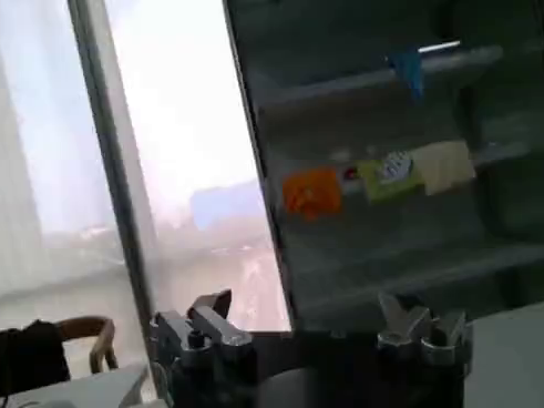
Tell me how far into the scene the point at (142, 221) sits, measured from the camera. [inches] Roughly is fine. About 70 inches.
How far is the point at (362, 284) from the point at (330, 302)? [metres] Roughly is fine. That's roughly 0.16 metres.
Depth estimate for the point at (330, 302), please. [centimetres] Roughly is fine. 116 centimetres from the camera.
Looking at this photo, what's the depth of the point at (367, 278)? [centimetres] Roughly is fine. Close to 130 centimetres.
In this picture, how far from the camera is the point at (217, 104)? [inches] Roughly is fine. 69 inches or so.
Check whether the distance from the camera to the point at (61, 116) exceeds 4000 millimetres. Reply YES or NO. NO
